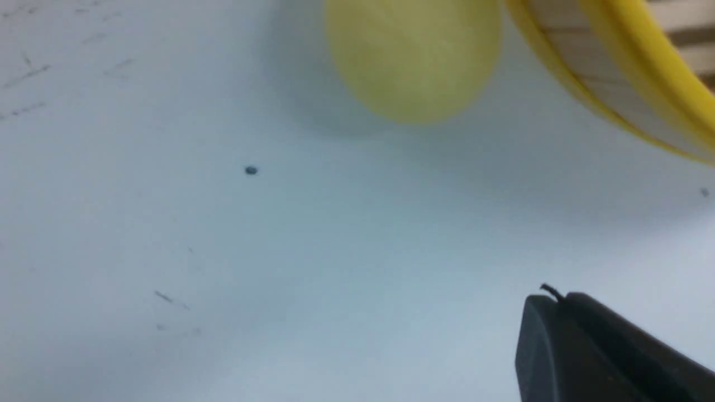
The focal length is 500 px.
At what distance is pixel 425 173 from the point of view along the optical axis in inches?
7.42

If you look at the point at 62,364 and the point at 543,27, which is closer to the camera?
the point at 543,27

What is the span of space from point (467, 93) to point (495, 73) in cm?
1.2

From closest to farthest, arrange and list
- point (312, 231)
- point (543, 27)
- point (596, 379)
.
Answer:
point (596, 379), point (543, 27), point (312, 231)

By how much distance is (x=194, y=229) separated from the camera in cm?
18.8

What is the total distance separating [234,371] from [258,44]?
0.417 feet

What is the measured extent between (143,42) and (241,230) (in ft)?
0.24

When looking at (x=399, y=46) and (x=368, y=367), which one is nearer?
(x=399, y=46)

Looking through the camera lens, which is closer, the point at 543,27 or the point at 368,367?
the point at 543,27

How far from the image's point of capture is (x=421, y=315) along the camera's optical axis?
204 millimetres

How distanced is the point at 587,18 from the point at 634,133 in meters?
0.07

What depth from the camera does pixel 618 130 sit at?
0.622 feet

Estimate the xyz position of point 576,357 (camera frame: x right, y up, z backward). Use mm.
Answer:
(39, -27, -91)

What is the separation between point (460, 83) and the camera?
0.591 feet

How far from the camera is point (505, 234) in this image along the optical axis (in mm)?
198

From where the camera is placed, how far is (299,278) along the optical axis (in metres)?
0.20

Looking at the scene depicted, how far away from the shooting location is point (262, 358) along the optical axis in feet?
0.67

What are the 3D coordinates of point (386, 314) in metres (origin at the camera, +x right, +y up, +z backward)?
(0.010, -0.043, -0.203)

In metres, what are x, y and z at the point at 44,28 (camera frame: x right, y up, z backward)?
(-0.104, 0.059, -0.166)

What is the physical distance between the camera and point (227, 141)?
180 mm

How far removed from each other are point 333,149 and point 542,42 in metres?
0.08

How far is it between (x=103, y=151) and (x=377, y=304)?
0.380 ft

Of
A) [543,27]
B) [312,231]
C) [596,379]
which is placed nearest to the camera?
[596,379]
